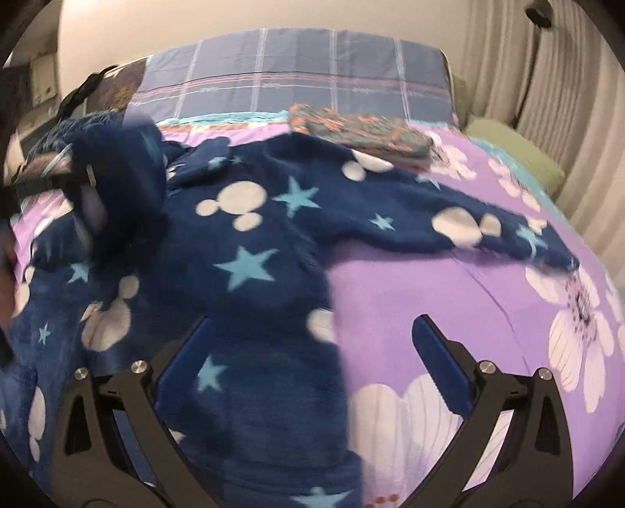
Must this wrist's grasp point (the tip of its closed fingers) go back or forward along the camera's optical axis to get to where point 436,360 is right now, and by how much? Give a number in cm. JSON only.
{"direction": "back", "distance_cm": 4.8}

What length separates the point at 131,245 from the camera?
0.206 metres

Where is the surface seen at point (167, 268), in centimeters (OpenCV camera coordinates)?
(-13.5, 1.8, 19.4)

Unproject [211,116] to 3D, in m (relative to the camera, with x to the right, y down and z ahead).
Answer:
(-0.376, -0.494, 0.737)

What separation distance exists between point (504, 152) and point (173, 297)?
0.995 m

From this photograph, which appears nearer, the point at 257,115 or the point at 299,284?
the point at 299,284

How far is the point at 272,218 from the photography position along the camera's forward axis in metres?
0.242

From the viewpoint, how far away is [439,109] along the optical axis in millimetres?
841

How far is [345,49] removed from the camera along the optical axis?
2.574 feet

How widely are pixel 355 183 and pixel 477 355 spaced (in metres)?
0.227

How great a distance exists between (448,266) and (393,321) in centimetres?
8.7

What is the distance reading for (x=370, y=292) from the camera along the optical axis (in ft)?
0.609

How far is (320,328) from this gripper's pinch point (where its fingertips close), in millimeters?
32

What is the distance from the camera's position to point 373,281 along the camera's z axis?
193mm

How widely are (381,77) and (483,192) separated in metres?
0.748

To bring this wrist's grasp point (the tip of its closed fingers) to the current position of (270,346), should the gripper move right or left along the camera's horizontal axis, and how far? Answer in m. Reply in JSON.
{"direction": "left", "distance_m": 0.029}

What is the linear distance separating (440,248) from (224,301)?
0.205 m

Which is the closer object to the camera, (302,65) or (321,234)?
(321,234)

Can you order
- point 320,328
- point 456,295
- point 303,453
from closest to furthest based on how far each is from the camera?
1. point 303,453
2. point 320,328
3. point 456,295

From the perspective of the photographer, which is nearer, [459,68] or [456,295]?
[456,295]

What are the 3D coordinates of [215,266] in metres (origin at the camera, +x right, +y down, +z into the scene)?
(-0.087, 0.015, 0.201)

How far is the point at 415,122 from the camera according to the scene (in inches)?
33.16

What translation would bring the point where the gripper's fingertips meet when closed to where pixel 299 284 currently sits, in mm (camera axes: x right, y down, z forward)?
(-11, -10, 53)

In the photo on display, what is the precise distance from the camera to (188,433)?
98 mm

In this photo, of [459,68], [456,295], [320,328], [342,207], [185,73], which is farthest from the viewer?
[459,68]

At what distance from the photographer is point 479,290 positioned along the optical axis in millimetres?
179

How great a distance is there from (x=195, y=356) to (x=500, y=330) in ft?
0.721
